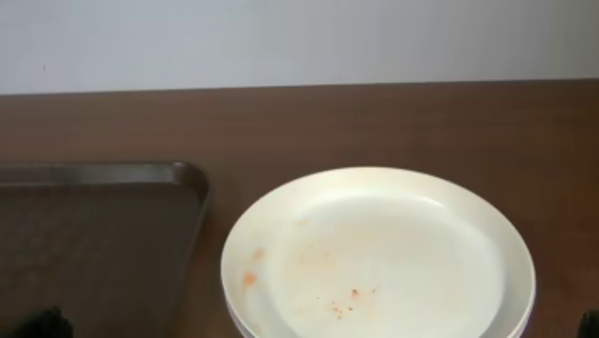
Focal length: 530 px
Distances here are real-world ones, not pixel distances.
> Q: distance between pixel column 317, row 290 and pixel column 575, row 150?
295 mm.
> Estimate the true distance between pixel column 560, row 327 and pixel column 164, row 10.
499 mm.
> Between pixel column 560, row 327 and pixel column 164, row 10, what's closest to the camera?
Pixel column 560, row 327.
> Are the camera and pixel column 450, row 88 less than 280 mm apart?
Nope.
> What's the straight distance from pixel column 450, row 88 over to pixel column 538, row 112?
104 mm.
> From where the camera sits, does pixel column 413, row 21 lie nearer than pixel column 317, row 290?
Nope.
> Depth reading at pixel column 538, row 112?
537 mm.
